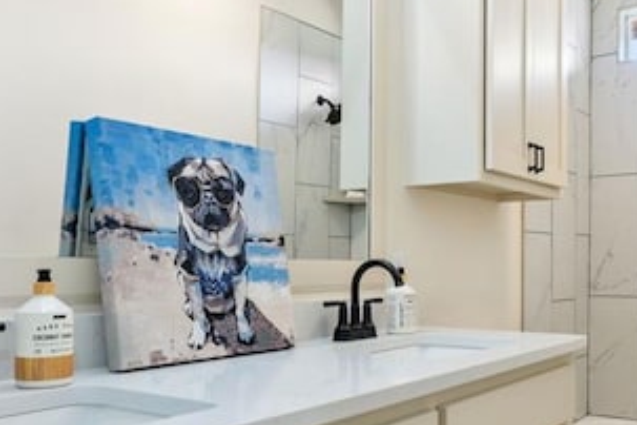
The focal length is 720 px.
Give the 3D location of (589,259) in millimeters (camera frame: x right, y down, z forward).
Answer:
(1364, 236, 3502)

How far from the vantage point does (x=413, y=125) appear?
218 cm

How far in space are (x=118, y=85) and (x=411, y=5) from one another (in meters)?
1.07

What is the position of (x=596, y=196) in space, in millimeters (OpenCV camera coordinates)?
(1393, -79, 3523)

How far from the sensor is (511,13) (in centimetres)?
218

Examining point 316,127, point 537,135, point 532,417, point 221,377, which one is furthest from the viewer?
point 537,135

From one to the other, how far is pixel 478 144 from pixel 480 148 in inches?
0.6

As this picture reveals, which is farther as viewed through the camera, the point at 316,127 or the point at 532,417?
the point at 316,127

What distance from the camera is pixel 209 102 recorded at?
1659 millimetres

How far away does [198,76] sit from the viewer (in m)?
1.64

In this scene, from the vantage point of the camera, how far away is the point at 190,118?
5.29ft

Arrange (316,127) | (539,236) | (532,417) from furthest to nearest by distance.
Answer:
(539,236), (316,127), (532,417)

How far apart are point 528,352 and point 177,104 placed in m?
0.92

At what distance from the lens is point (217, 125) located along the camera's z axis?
1.67 metres

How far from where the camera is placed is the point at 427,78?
7.09 ft

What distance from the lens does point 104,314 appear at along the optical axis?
53.2 inches

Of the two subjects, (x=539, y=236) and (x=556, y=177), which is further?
(x=539, y=236)

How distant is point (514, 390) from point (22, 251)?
1001mm

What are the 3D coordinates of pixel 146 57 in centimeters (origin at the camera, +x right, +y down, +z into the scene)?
(-34, -30, 155)

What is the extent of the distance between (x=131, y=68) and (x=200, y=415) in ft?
2.79

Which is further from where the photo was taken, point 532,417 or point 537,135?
point 537,135

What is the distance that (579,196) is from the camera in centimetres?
343

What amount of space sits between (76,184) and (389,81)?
42.9 inches
